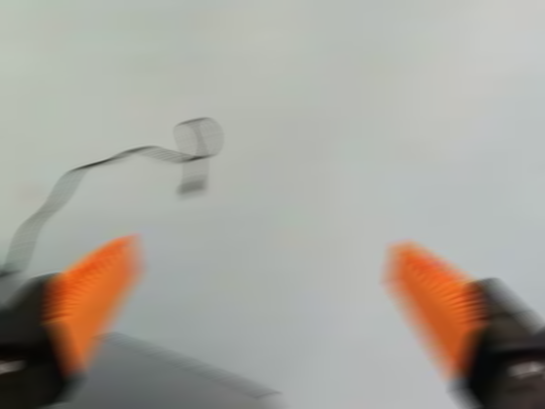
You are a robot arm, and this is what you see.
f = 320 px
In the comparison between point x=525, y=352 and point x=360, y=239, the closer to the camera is point x=525, y=352.
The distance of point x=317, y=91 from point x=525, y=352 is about 123.5 centimetres.
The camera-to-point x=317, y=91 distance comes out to 124.8 centimetres.
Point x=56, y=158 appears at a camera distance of 100.3 centimetres.
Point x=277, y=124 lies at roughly 116.7 centimetres from the camera.
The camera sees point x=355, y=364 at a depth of 90.9 centimetres.
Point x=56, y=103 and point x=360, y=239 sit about 111.6 centimetres from each other.
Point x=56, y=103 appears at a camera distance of 107.2 centimetres.
